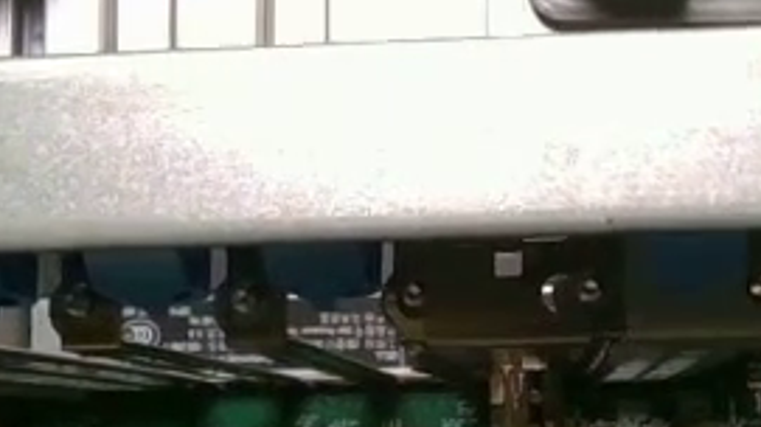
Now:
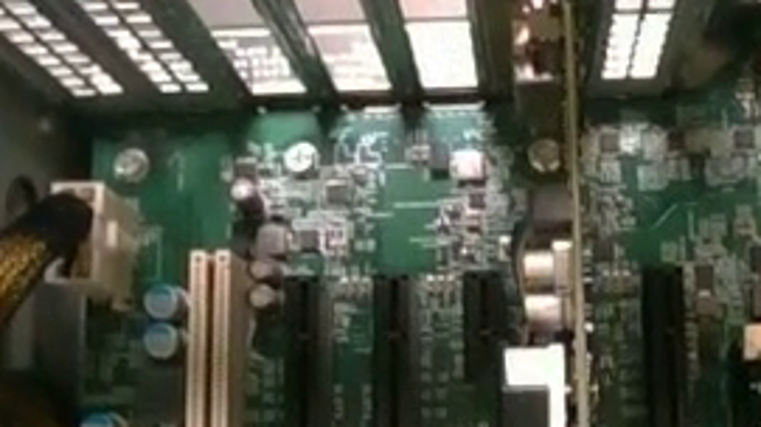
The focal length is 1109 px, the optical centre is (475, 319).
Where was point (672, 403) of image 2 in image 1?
out of view
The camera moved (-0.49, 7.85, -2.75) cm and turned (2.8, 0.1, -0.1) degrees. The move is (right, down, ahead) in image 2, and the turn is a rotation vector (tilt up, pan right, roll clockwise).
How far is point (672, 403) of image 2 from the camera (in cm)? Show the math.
Same point in image 1: out of view, so can't triangulate
Depth by eye ≈ 24.9 cm
